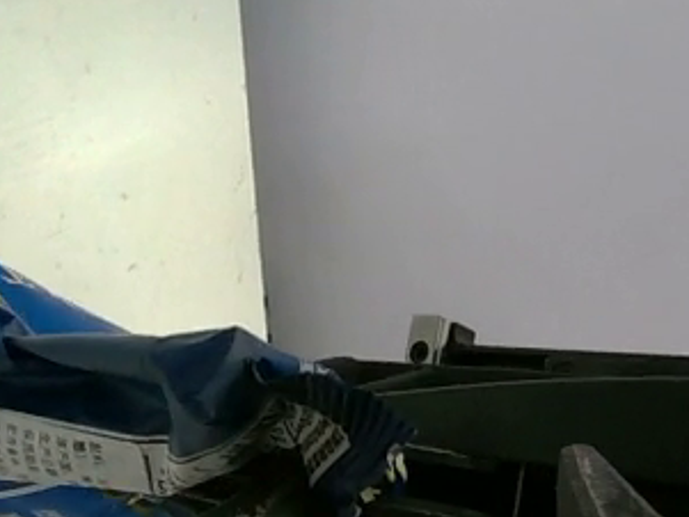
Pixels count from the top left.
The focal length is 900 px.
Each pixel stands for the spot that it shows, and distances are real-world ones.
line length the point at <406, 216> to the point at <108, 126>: 25.0 cm
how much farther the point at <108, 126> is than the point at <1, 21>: 7.2 cm
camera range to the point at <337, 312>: 70.1 cm
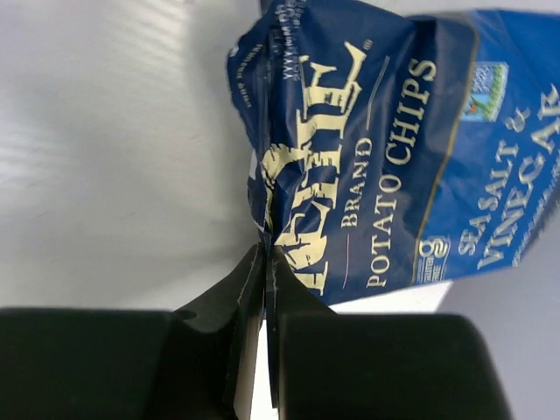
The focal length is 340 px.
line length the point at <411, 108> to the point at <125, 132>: 10.1 cm
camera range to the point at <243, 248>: 15.3 cm
